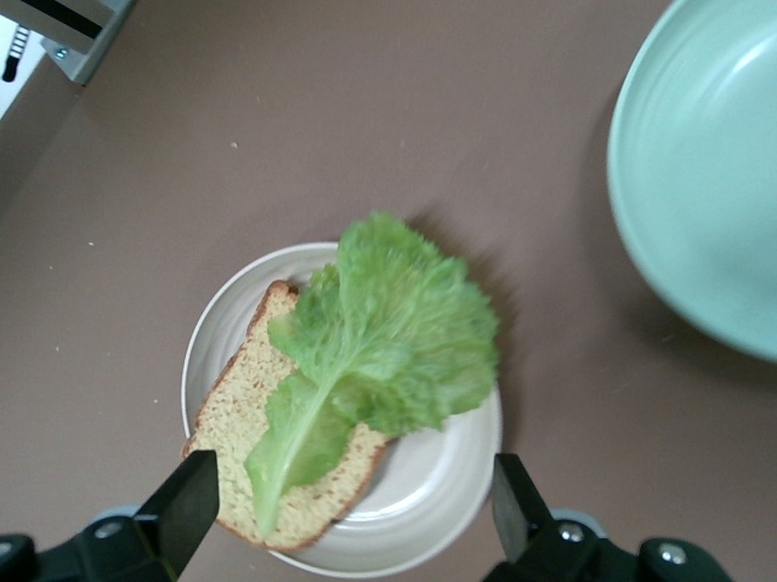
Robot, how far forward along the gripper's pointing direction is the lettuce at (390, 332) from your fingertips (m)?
Roughly 0.087 m.
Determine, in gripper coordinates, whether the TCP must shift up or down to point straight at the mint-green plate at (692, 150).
Up.
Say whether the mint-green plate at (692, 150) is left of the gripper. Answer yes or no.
No.
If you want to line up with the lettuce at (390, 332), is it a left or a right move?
Right.
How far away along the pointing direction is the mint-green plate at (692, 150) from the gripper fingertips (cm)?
Roughly 8.2 cm.
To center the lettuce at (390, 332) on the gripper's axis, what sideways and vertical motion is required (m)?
Right: 0.011 m, up: 0.029 m.
